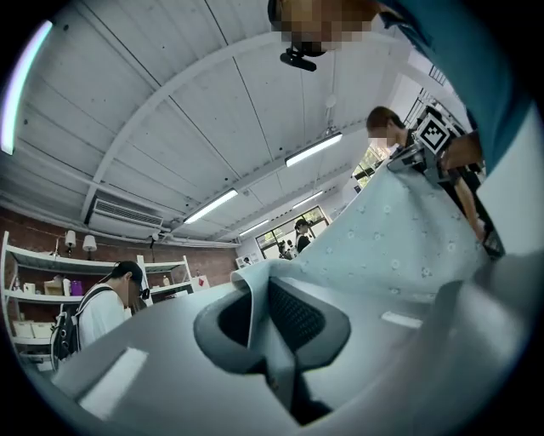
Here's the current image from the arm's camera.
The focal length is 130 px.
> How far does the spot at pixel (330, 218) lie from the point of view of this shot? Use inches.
201.9
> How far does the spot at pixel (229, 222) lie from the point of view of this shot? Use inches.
157.0
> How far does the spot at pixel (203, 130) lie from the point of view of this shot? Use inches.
52.0
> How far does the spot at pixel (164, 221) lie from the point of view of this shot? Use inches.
92.6
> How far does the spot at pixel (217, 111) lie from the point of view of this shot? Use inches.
47.1
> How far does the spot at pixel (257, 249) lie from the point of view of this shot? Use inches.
215.8
